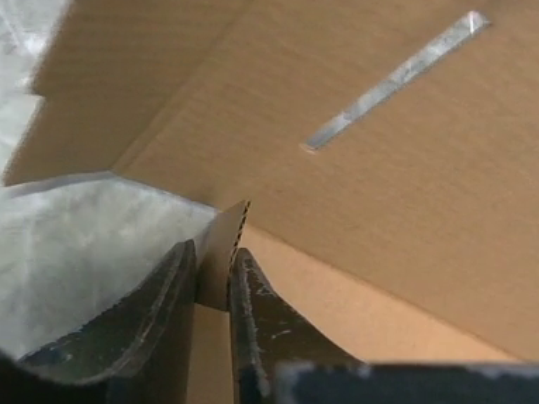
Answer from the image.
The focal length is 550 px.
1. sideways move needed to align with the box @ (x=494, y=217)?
About 7.4 cm right, I think.
